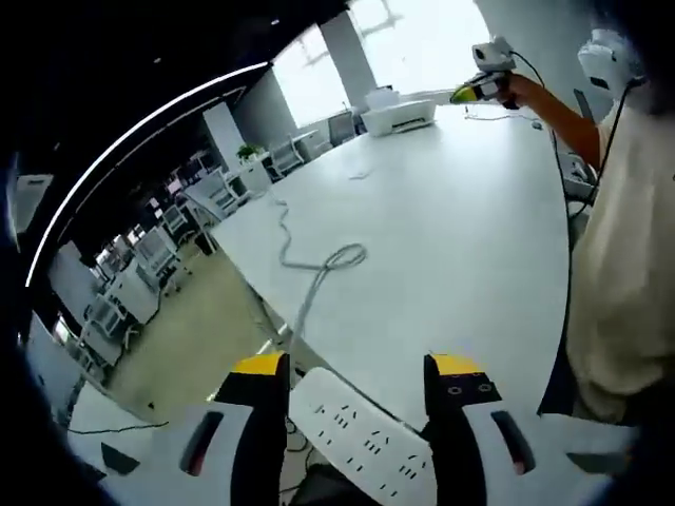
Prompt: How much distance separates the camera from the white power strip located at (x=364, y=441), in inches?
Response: 5.8 inches

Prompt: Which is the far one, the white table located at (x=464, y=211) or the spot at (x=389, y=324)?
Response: the white table located at (x=464, y=211)

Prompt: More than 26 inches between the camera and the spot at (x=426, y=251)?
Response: no

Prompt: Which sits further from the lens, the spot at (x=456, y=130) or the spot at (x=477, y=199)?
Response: the spot at (x=456, y=130)

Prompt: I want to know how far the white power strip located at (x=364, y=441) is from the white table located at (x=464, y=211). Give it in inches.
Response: 15.4 inches

